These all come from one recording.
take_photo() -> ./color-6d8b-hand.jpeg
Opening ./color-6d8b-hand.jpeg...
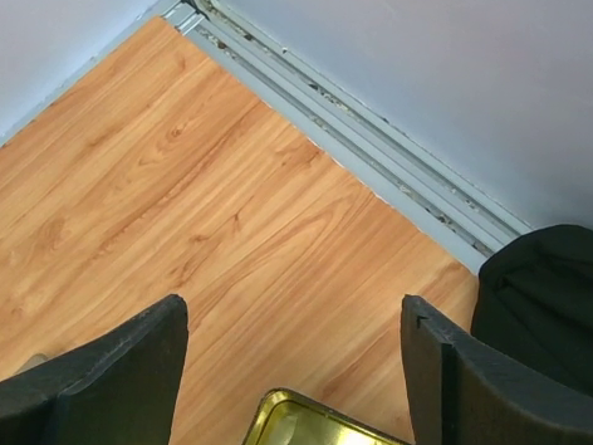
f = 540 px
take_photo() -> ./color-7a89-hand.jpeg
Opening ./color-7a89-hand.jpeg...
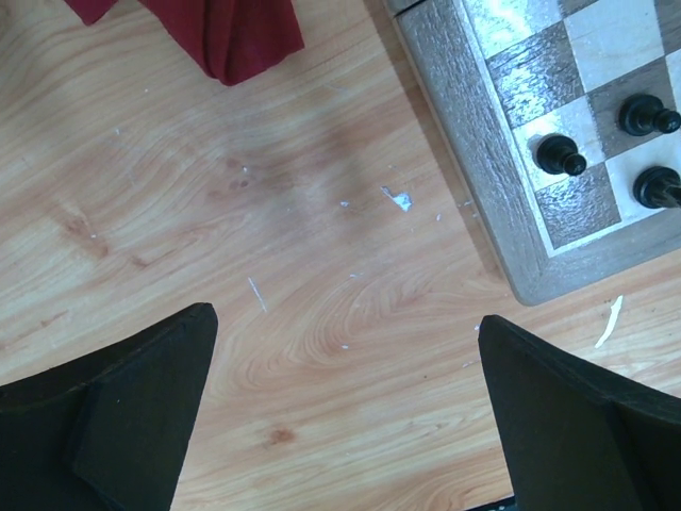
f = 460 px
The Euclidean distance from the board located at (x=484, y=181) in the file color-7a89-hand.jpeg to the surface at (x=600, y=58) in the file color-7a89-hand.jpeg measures 6.2 centimeters.
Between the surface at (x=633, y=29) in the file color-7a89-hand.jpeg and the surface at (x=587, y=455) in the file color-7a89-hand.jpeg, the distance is 16.3 centimeters.
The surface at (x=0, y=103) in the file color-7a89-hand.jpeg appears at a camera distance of 21.9 centimeters.
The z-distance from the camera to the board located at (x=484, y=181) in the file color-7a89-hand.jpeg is 19.5 centimeters.
